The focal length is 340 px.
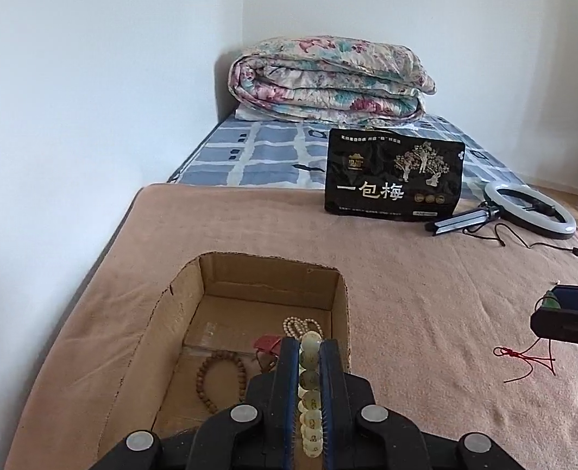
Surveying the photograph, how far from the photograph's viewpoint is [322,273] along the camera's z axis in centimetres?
35.3

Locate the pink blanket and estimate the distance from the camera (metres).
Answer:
(441,300), 0.398 metres

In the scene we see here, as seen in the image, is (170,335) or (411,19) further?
(411,19)

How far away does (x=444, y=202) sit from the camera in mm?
539

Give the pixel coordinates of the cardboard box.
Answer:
[340,300]

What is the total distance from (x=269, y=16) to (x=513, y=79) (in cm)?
132.9

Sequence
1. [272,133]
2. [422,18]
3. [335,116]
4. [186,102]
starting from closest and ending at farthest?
[186,102]
[272,133]
[335,116]
[422,18]

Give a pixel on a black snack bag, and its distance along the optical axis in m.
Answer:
[393,175], 0.532 m

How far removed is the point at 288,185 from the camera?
2.237 ft

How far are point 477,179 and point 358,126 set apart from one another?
48.7cm

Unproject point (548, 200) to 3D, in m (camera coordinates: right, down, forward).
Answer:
(0.670, -0.107, 0.678)

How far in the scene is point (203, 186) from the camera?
2.106ft

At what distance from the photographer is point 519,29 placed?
1.246 m

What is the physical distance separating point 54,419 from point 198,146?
840mm

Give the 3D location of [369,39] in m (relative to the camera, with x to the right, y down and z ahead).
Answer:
(0.370, -0.951, 1.394)

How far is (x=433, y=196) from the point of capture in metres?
0.534

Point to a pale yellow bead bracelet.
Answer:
[309, 399]

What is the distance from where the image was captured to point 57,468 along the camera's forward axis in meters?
0.193

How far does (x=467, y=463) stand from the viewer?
1.98 inches

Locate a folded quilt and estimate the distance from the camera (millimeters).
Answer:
(330, 81), 1095 millimeters

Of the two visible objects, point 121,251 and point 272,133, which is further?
point 272,133

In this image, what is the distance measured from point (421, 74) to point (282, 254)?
0.943m

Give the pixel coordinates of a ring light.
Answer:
[530,207]
